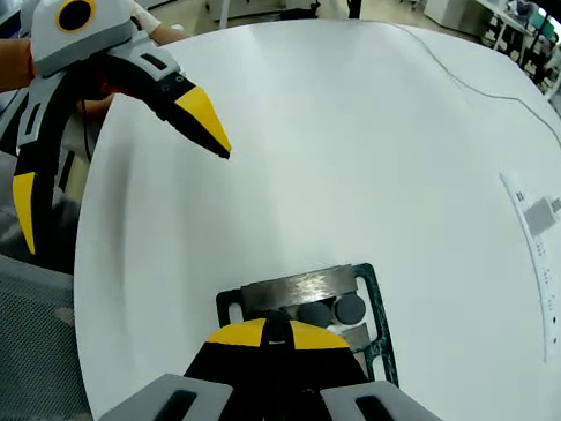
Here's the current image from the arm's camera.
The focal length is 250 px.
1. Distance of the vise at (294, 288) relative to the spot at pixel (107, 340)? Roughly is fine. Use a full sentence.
A straight line from the spot at pixel (107, 340) to the vise at (294, 288) would be 202 mm long.
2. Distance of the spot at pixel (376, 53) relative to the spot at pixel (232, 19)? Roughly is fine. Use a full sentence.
A straight line from the spot at pixel (232, 19) to the spot at pixel (376, 53) would be 2648 mm long.
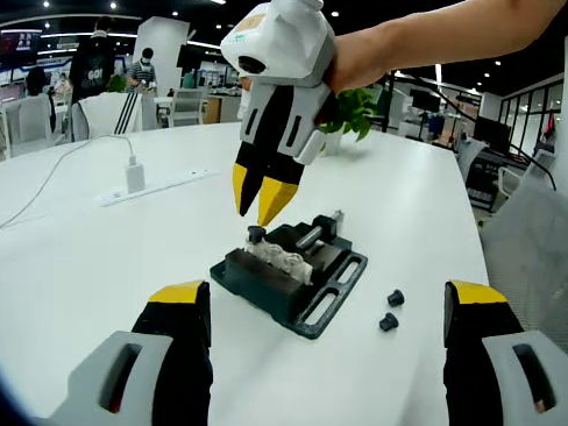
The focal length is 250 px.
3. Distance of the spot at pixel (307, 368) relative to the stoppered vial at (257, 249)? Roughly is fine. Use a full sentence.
A straight line from the stoppered vial at (257, 249) to the spot at pixel (307, 368) would be 123 mm long.
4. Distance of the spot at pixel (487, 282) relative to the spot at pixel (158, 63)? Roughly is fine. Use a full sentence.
A straight line from the spot at pixel (158, 63) to the spot at pixel (487, 282) would be 6488 mm long.
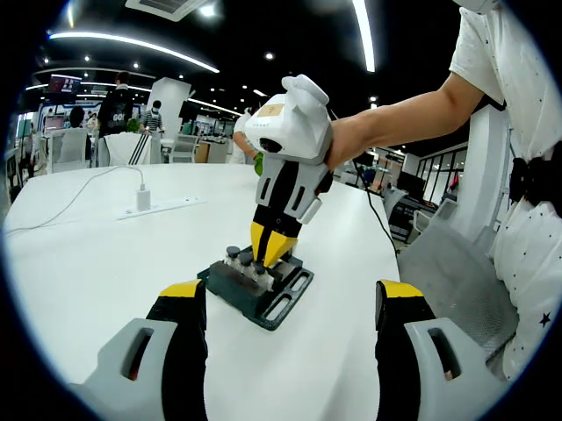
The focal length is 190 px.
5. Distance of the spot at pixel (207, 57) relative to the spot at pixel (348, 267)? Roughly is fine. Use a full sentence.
A straight line from the spot at pixel (348, 267) to the spot at pixel (207, 57) would be 5000 mm long.
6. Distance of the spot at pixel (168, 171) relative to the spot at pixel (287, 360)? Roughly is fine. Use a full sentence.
A straight line from the spot at pixel (287, 360) to the spot at pixel (168, 171) would be 938 mm long.
